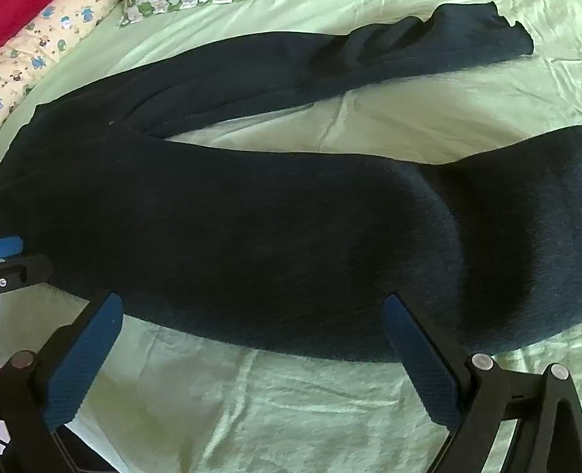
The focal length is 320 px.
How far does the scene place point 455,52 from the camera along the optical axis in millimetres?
230

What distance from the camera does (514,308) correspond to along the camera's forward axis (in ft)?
0.40

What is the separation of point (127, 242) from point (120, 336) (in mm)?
69

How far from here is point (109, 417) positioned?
0.16 meters

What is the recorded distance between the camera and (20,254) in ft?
0.71

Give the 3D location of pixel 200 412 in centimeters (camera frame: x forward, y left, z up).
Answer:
(14.6, 4.4, -9.4)

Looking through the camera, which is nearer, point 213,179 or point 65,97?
point 213,179

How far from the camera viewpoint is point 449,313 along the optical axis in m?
0.13

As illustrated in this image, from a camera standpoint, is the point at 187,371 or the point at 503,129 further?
the point at 503,129

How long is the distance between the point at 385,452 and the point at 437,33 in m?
0.32

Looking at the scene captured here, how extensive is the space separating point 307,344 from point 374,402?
43mm

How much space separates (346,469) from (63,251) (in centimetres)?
25.5

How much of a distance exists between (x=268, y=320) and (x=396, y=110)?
0.18 m

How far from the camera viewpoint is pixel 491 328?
124 millimetres

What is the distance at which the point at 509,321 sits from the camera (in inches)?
4.75

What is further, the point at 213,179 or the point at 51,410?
the point at 213,179

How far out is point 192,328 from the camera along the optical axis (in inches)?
6.75

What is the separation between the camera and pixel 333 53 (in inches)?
11.50

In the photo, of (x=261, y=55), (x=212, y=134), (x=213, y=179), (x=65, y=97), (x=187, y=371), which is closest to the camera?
(x=187, y=371)

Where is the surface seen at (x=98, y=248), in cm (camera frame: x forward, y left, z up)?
(21.5, 14.5, -1.2)

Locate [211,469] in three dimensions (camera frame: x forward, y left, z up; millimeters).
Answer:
(124, 34, -115)

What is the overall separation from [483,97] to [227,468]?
0.30 m

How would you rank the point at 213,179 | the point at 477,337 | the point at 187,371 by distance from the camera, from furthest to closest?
the point at 213,179, the point at 187,371, the point at 477,337
